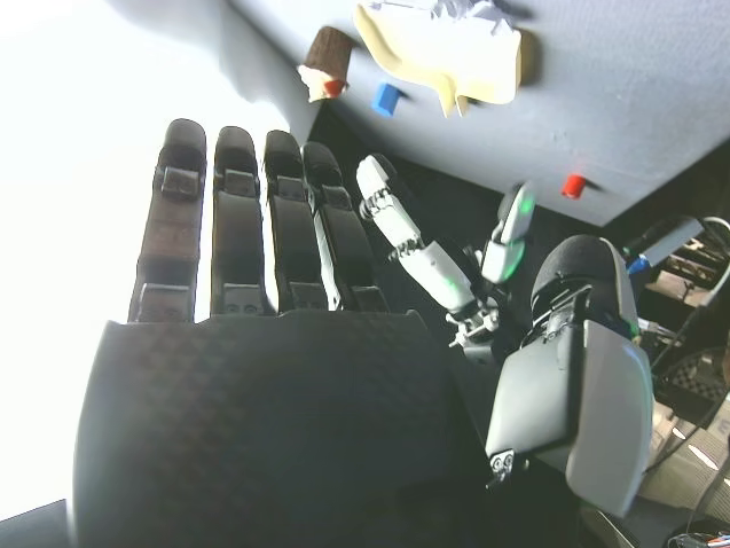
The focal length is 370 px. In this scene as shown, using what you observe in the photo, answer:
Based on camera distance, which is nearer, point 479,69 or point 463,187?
point 479,69

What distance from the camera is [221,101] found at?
54.3cm

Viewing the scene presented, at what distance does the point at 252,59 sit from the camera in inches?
22.18

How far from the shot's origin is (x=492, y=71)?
404mm

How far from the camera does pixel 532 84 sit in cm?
40.3

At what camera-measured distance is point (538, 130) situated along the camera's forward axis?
501mm

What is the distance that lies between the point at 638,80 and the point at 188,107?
0.528 m

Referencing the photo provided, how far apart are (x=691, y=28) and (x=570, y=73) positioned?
0.116 m

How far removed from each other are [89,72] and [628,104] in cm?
58.3

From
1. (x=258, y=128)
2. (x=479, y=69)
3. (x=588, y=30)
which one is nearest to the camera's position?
(x=588, y=30)

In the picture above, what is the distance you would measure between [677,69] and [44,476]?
0.860m

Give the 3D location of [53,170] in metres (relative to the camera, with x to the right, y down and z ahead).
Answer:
(-0.354, -0.119, 0.404)

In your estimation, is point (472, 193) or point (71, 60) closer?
point (71, 60)

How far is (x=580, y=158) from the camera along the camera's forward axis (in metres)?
0.523

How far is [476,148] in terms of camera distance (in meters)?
0.672

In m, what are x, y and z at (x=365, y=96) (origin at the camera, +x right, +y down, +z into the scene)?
(0.000, -0.306, 0.643)

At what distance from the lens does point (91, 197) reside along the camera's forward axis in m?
0.444

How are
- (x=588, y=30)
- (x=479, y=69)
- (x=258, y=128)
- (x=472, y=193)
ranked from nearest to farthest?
(x=588, y=30), (x=479, y=69), (x=258, y=128), (x=472, y=193)

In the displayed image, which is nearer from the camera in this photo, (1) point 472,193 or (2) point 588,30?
(2) point 588,30

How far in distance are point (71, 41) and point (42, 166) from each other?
0.454 ft

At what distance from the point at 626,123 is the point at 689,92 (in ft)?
0.285

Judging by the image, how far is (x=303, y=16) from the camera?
465 millimetres

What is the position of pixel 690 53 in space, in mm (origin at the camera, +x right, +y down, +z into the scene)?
(250, -170, 267)
